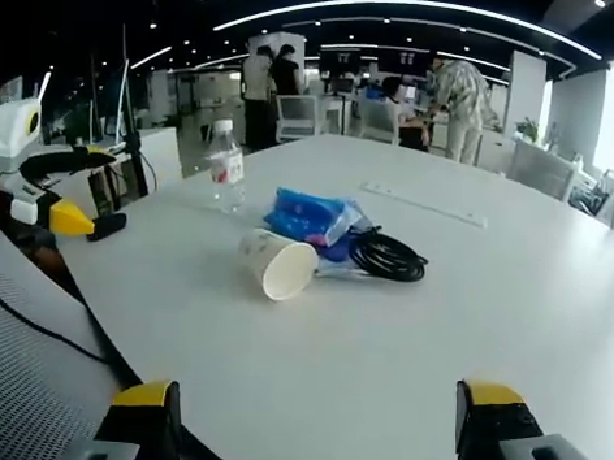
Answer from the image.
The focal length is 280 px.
Suppose the image is mirrored top-to-bottom; is the thin white strip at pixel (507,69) then positioned lower in it than the paper cup? -> yes
Reading the picture like a line of English text, which of the thin white strip or the paper cup would you reach first? -> the paper cup
To check whether a tray fits between them, you run a ruler from the thin white strip toward the paper cup. Which way in the picture does it point, left or right? -> left
After mirroring the image left-to-right, which would appear higher, the thin white strip or the paper cup? -> the thin white strip
If a sensor reports each object's distance from the lens in meters, which reading would be higher, the thin white strip or the paper cup? -> the thin white strip
